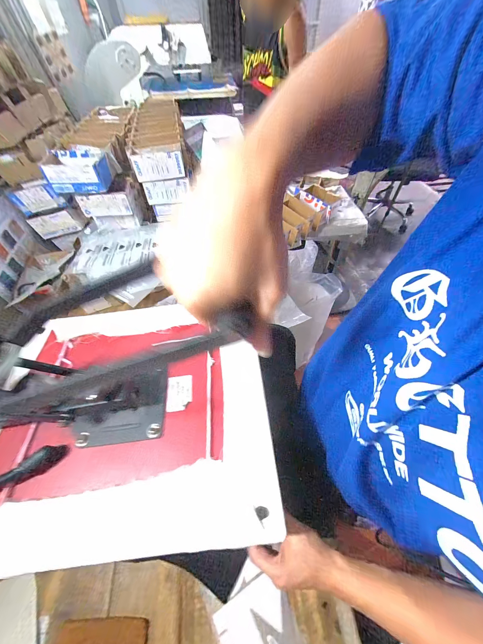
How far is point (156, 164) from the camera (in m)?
0.752
